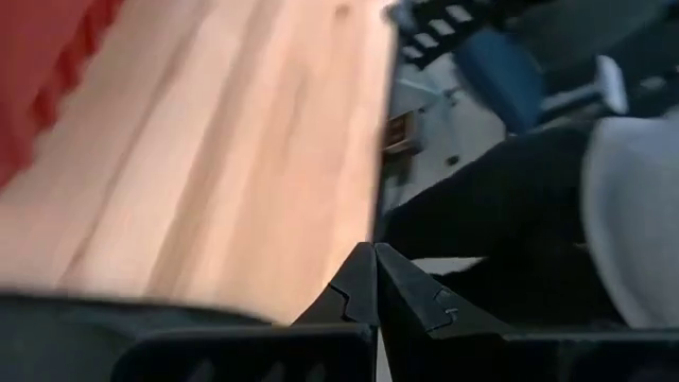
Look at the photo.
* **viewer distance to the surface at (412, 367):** 7.1 cm
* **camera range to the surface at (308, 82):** 39.0 cm
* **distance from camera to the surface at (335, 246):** 34.3 cm
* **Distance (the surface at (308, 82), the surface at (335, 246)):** 18.8 cm
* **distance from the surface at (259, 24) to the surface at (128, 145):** 19.8 cm
